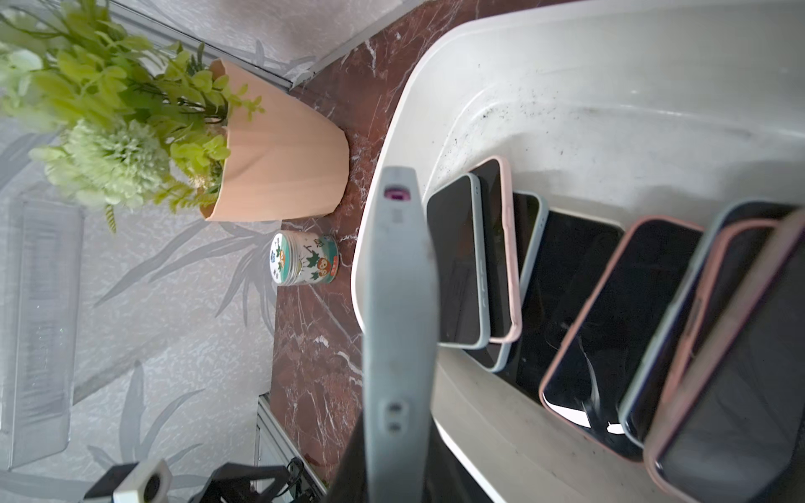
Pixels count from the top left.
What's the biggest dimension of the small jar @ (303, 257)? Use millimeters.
113 mm
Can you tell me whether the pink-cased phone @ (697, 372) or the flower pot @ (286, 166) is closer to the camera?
the pink-cased phone
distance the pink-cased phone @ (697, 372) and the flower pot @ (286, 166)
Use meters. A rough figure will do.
0.41 m
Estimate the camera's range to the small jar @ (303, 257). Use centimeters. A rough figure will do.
44 cm
